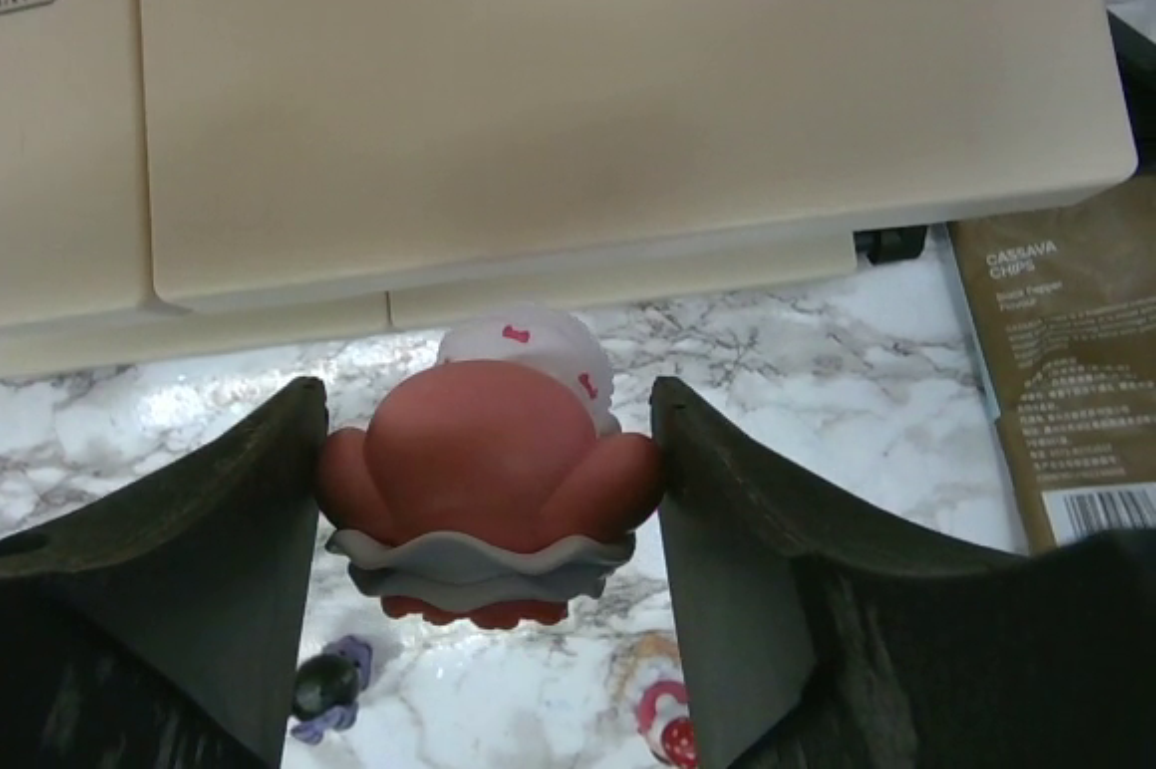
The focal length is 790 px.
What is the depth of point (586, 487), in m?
0.12
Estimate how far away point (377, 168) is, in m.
0.19
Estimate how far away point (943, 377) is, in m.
0.39
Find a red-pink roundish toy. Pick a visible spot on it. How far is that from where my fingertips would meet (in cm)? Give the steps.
Where the fingertips would meet: at (491, 398), depth ≈ 14.9 cm
Red-pink roundish toy: at (489, 499), depth ≈ 11.4 cm
Forward = object depth - fingertip depth = 11.4 - 14.9 = -3.5 cm
Right of the fingertips ≈ 0.1 cm
Down from the fingertips ≈ 1.0 cm
Straight-line distance = √(forward² + right² + down²) = √((-3.5)² + 0.1² + 1.0²) = 3.6 cm
